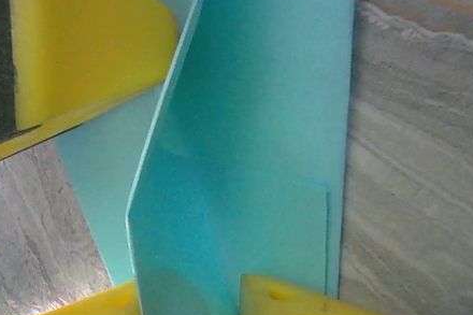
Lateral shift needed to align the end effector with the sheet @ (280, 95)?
right: 1.7cm
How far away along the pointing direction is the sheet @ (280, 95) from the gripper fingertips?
around 1.3cm
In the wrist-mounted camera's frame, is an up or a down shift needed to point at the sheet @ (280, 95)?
up
